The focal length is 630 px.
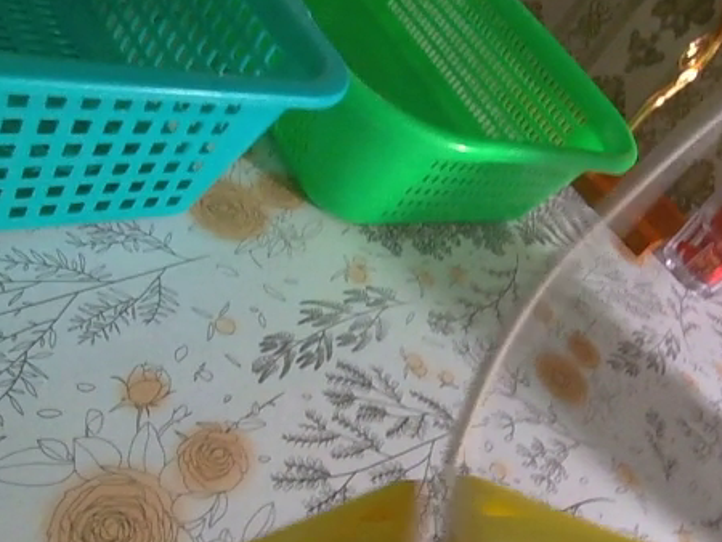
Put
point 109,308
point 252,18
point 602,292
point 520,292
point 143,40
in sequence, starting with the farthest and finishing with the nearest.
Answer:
point 602,292 → point 520,292 → point 143,40 → point 252,18 → point 109,308

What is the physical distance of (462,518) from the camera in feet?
0.248

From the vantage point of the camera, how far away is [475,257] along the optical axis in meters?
0.416

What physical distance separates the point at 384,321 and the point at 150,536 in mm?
159

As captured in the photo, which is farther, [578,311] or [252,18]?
[578,311]

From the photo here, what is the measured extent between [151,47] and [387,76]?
0.747 ft

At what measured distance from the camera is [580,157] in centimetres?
35.7

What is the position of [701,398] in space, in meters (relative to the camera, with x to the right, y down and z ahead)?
(0.250, 0.094, 0.432)

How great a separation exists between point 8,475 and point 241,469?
0.077 m

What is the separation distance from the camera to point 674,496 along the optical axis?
34.7 cm

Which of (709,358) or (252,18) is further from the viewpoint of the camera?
(709,358)

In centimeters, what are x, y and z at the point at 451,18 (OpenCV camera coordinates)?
(8.0, -22.3, 54.9)

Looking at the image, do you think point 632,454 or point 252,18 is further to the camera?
point 632,454

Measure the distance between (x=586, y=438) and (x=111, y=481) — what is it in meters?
0.249

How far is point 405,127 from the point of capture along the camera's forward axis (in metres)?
0.287

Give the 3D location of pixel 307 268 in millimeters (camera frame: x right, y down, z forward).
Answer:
(-28, -1, 336)

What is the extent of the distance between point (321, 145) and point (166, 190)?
0.291ft

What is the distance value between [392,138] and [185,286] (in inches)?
4.62

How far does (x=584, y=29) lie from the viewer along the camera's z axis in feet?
2.343

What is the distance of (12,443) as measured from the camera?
0.218m

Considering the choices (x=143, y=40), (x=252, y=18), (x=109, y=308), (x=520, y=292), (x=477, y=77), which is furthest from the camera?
(x=477, y=77)

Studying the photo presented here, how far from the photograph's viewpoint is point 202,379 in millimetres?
265

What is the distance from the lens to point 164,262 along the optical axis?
29.7 cm
